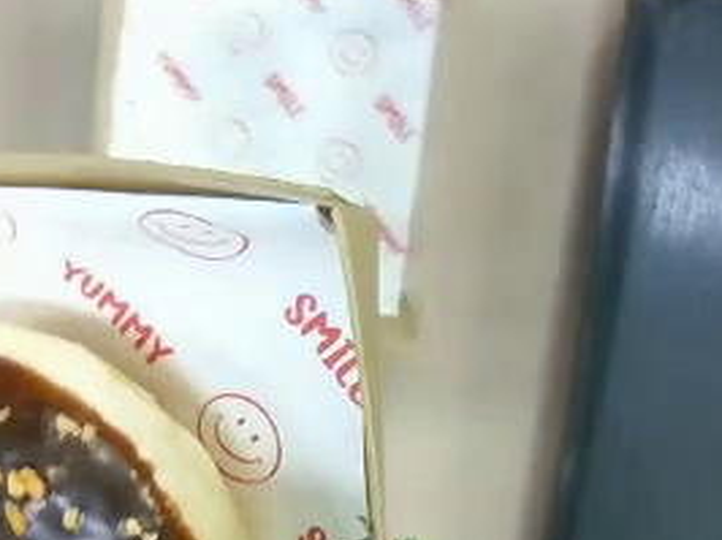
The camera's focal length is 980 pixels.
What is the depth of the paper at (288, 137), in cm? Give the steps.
True size ≈ 12.6 cm
Edges: (113, 115), (420, 155)
Size in the image = √((420 - 113)² + (155 - 115)²) = 310 px
Distance from the camera = focal length · true size / size in the image = 980 · 12.6 / 310 = 39.8 cm
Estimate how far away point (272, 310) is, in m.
0.138
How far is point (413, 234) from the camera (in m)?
0.393
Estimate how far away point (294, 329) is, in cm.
13.9
